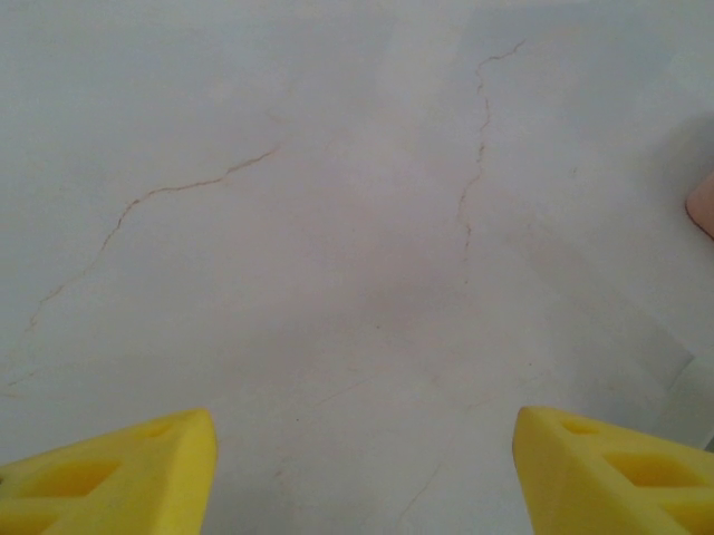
From the camera's viewpoint, the farther of the spot at pixel [225, 54] and the spot at pixel [443, 342] is the spot at pixel [225, 54].
From the camera's viewpoint, the farther of the spot at pixel [687, 279] and the spot at pixel [353, 275] is the spot at pixel [687, 279].
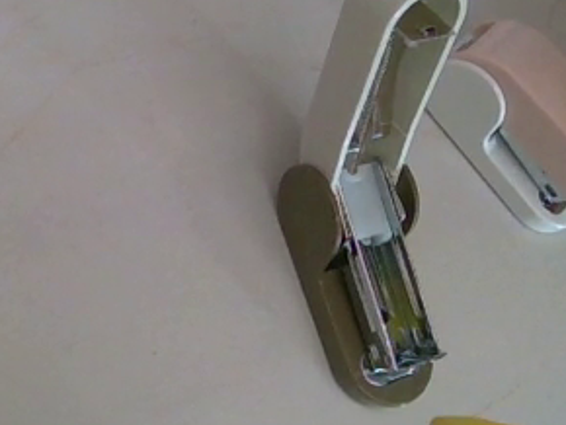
From the camera's viewpoint, the farther of the spot at pixel [485, 184] and the spot at pixel [219, 166] is the spot at pixel [485, 184].
From the camera's viewpoint, the farther of the spot at pixel [367, 30] and the spot at pixel [293, 223] is the spot at pixel [293, 223].
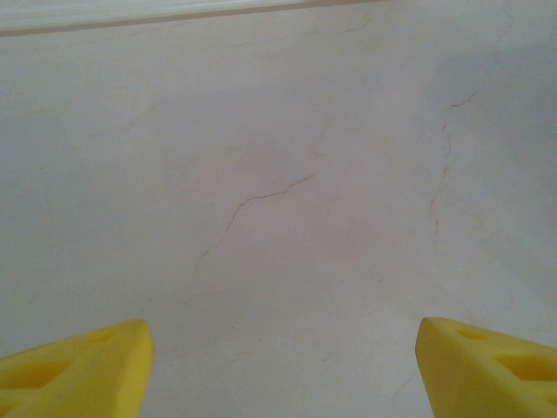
From the camera's viewpoint, the farther of the spot at pixel [183, 257] and the spot at pixel [288, 86] is the spot at pixel [288, 86].
From the camera's viewpoint, the farther of the spot at pixel [168, 382] and the spot at pixel [255, 158] is the spot at pixel [255, 158].
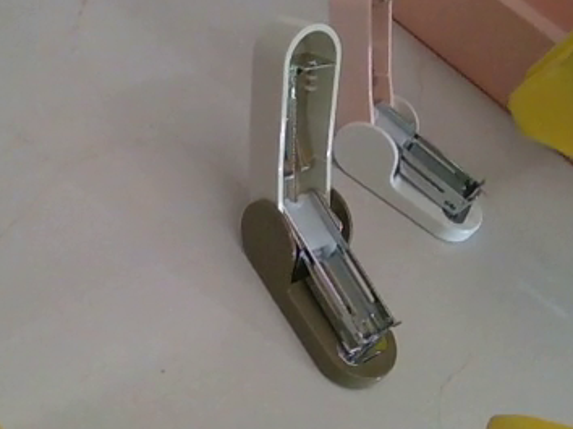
From the camera's viewpoint, the farther of the spot at pixel [84, 386] and the spot at pixel [220, 277] is the spot at pixel [220, 277].
From the camera's viewpoint, the farther of the spot at pixel [488, 353] and the spot at pixel [41, 254] is the spot at pixel [488, 353].
